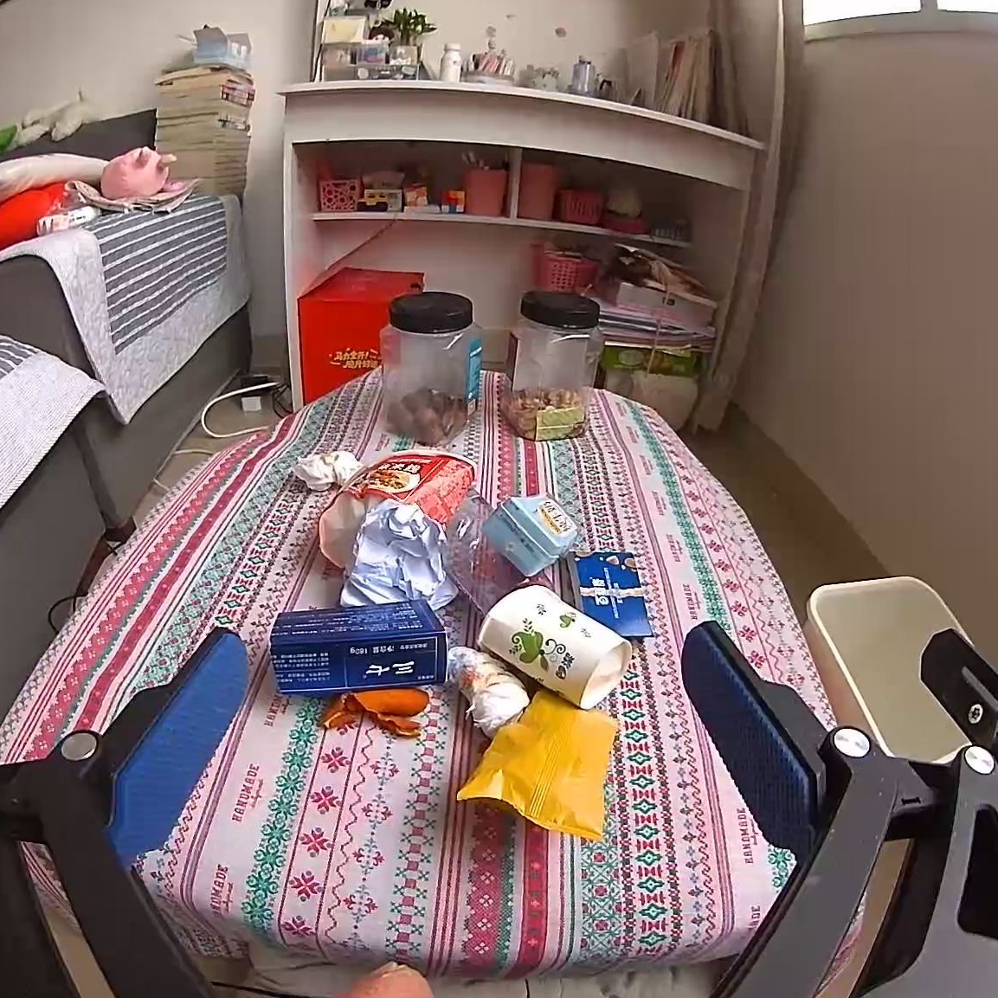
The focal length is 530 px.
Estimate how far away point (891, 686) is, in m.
0.457
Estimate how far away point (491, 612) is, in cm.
35.2
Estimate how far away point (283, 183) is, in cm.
90.7
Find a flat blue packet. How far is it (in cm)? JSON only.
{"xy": [609, 594], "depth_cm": 41.4}
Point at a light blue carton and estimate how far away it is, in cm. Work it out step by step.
Position in the image: (527, 531)
Endpoints: (502, 502), (558, 558)
Size in pixels = √((558 − 502)² + (558 − 502)²) = 79 px
Real size ≈ 5.7 cm
Depth = focal length × real size ÷ size in pixels = 530 × 5.7 ÷ 79 = 38.2 cm
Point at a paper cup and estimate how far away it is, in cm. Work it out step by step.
Position in the image: (550, 643)
Endpoints: (533, 680), (576, 608)
Size in pixels = √((576 − 533)² + (680 − 608)²) = 84 px
Real size ≈ 5.6 cm
Depth = focal length × real size ÷ size in pixels = 530 × 5.6 ÷ 84 = 35.3 cm
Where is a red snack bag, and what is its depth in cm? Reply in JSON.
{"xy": [415, 481], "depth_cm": 42.1}
